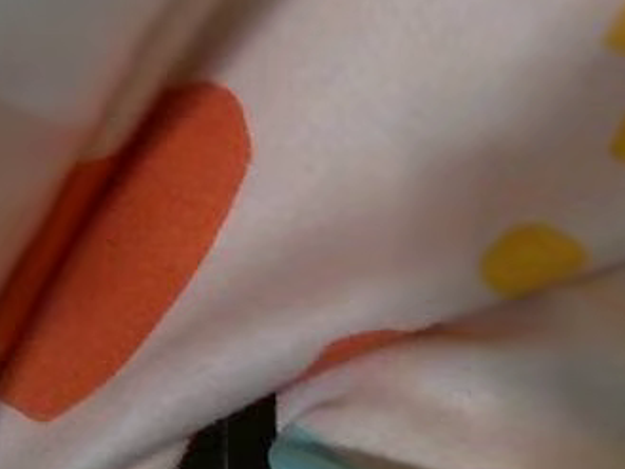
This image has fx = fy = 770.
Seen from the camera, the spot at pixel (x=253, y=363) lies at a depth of 7.1 centimeters.
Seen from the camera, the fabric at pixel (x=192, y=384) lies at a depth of 7.1 centimeters.
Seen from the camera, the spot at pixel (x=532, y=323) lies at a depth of 7.4 centimeters.
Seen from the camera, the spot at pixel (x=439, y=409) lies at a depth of 7.2 centimeters.
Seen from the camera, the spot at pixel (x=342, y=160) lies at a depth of 6.8 centimeters.
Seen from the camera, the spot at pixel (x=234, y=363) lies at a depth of 7.1 centimeters.
